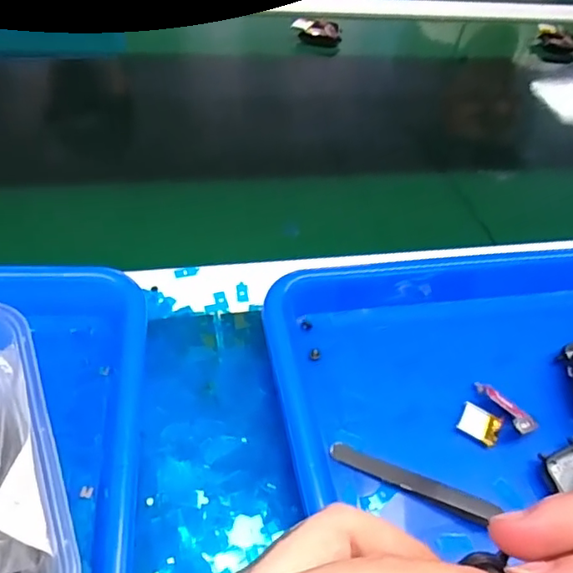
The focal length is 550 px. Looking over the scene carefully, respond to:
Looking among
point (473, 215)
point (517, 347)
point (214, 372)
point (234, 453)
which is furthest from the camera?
point (473, 215)

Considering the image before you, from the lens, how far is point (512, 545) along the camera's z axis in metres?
0.160

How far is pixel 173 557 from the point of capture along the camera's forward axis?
0.848 ft

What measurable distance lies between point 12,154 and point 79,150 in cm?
141.7

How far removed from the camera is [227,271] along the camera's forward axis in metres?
0.374

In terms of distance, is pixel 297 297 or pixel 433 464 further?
pixel 297 297

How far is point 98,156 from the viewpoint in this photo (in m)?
1.009

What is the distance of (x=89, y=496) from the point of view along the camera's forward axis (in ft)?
0.886

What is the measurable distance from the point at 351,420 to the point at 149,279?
0.525 feet

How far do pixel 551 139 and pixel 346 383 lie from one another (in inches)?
41.68

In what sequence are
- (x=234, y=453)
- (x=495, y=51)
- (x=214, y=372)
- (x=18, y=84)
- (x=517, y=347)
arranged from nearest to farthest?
(x=234, y=453) < (x=214, y=372) < (x=517, y=347) < (x=495, y=51) < (x=18, y=84)

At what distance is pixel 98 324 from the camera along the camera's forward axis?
0.330m

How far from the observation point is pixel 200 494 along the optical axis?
0.909 ft

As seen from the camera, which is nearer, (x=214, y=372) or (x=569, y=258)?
(x=214, y=372)

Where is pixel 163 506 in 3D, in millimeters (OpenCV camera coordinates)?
(-61, 108, 272)

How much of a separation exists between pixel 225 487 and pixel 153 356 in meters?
0.089

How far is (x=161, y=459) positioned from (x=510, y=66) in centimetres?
110.8

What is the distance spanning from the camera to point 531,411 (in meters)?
0.328

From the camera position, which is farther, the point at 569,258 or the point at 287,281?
the point at 569,258

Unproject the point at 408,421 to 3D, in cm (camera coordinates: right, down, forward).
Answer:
(7.0, 7.7, 31.5)

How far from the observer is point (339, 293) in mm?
347

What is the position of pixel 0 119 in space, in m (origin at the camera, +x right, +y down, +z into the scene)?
(-1.107, -0.645, 2.139)

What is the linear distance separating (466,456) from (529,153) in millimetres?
1063
